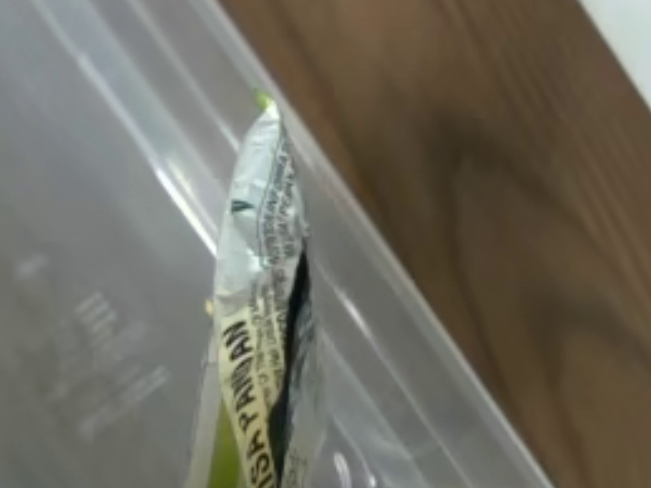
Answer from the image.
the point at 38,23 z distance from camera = 28.8 cm
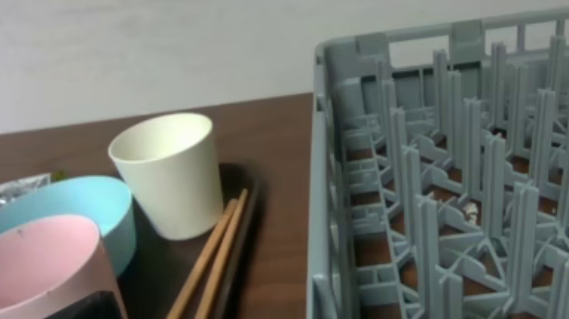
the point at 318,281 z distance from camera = 19.3 cm
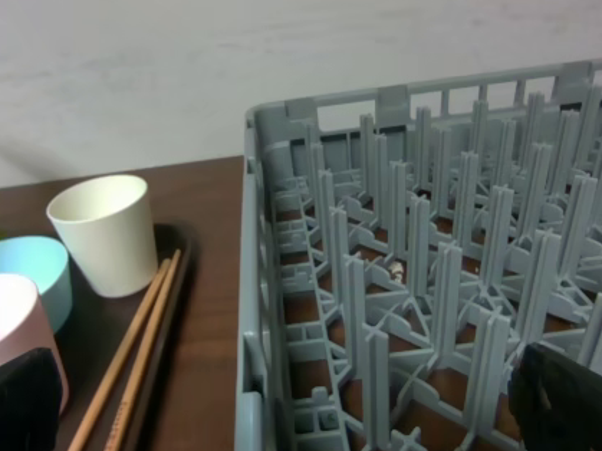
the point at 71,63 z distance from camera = 53.2 cm
